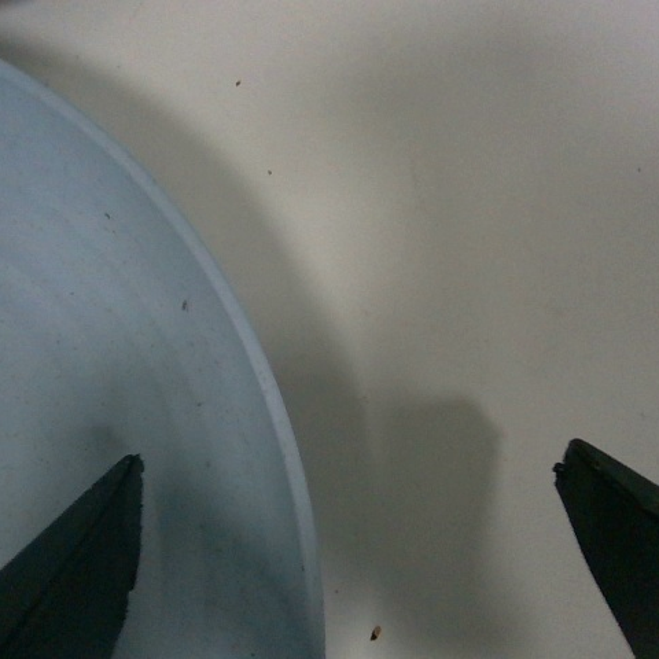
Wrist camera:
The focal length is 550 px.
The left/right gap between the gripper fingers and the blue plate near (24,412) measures 2.3 inches to the left.
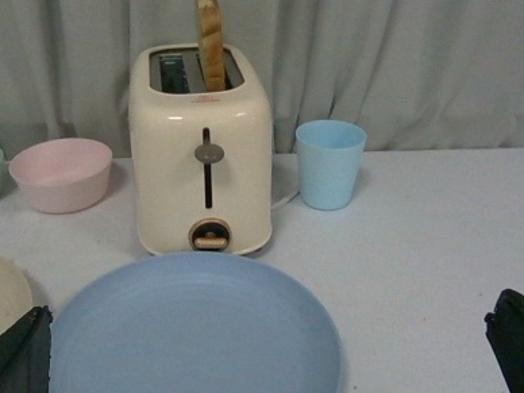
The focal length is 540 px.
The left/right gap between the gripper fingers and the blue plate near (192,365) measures 0.8 inches to the left.
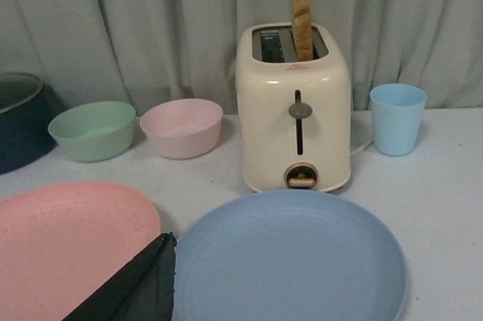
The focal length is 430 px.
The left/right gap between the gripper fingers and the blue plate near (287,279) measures 0.8 inches to the left.
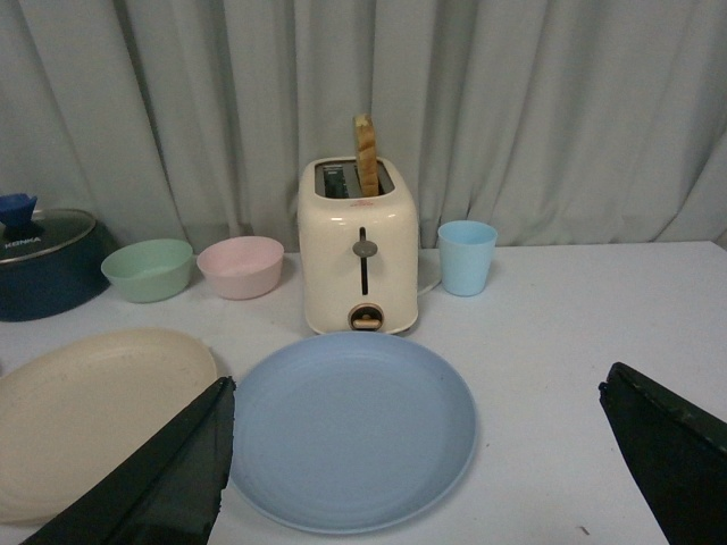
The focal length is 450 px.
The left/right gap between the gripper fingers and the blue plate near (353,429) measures 0.7 inches to the left.
